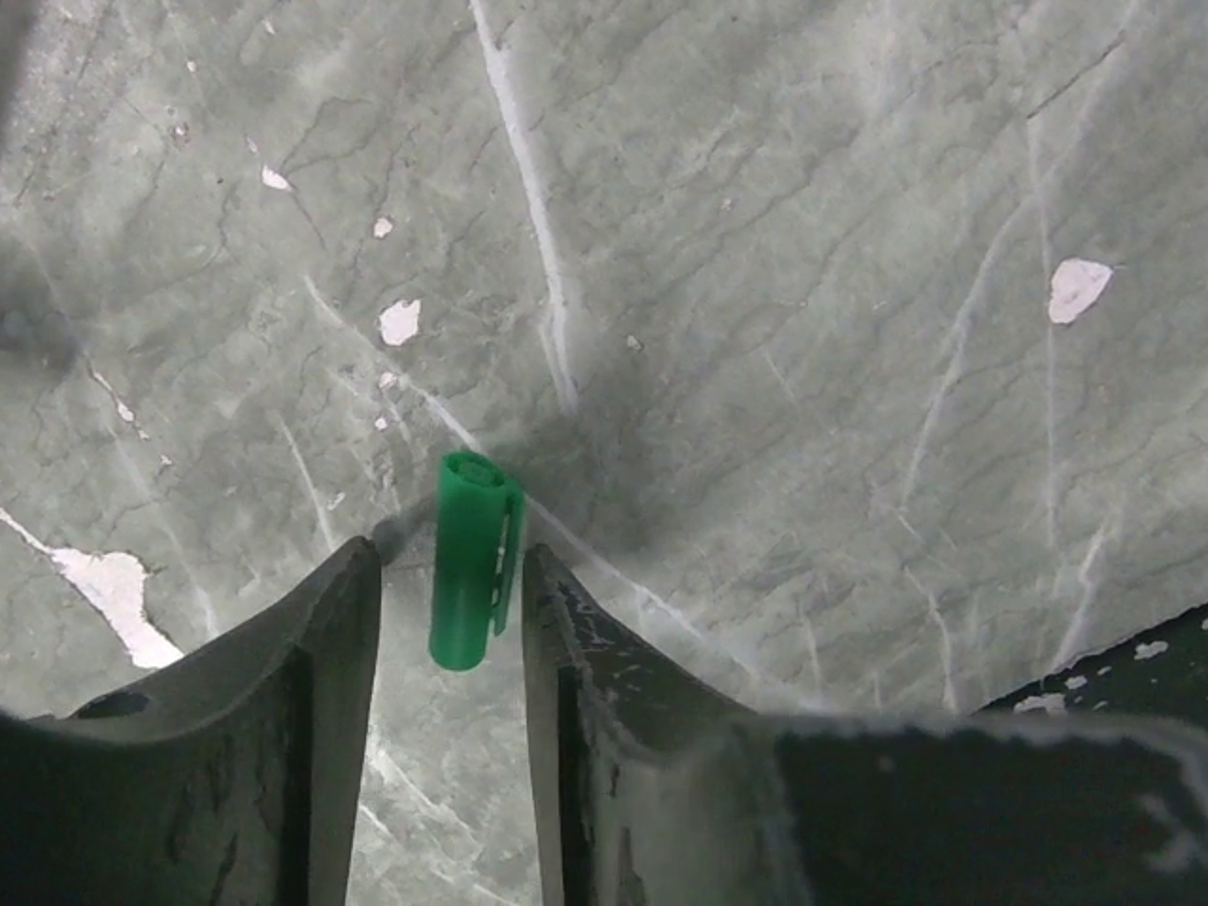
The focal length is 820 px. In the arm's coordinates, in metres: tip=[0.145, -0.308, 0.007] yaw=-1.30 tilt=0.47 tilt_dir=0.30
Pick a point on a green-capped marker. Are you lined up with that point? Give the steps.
Green-capped marker: at (478, 491)
Where the gripper would land: (451, 553)
Gap right in the picture ≈ 0.005 m
Gap up in the picture ≈ 0.015 m
Picture right, in the arm's axes = (cos(yaw), sin(yaw)) = (cos(-1.30), sin(-1.30)) = (0.267, -0.964)
Picture up, in the arm's axes = (-sin(yaw), cos(yaw)) = (0.964, 0.267)
Move = gap right * picture right + gap up * picture up = 0.005 * (0.267, -0.964) + 0.015 * (0.964, 0.267) = (0.016, -0.001) m
Target = tip + move = (0.145, -0.308) + (0.016, -0.001) = (0.161, -0.309) m
Distance to move = sqrt(0.016^2 + (-0.001)^2) = 0.016 m
Lined up (within 0.02 m)? 0.016 < 0.02, so yes
